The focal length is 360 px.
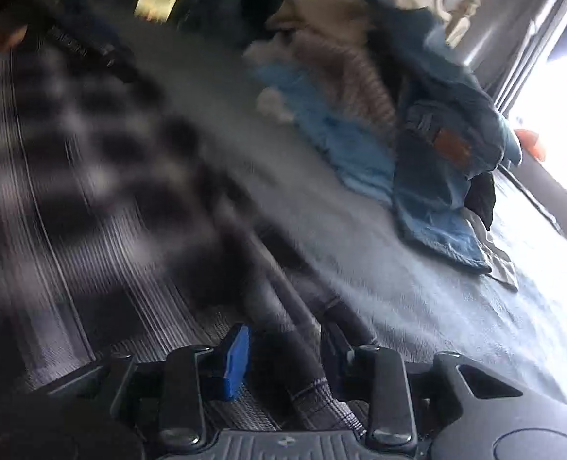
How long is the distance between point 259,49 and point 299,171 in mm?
370

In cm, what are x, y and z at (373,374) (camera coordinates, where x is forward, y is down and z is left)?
(8.1, 3.4, -2.2)

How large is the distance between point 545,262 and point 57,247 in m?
0.792

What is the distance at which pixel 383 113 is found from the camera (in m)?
0.477

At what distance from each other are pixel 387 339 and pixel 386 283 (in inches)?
2.40

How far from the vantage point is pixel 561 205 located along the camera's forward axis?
157.4cm

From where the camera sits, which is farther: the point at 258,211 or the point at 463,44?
the point at 463,44

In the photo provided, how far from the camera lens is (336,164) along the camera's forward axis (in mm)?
403

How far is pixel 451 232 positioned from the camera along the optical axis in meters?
0.411

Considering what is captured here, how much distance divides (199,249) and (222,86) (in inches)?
11.58

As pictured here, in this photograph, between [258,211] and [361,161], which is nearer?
[258,211]

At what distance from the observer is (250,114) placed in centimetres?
39.6

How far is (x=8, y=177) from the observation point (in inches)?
6.44

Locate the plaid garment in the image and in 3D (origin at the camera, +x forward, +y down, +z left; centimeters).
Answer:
(46,164), at (18.7, -4.1, 14.4)

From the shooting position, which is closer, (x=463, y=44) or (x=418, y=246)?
(x=418, y=246)

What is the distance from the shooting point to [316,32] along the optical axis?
0.549 metres

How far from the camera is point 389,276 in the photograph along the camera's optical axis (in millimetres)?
277

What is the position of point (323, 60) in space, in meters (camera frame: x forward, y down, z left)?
(0.529, -0.268, -0.062)
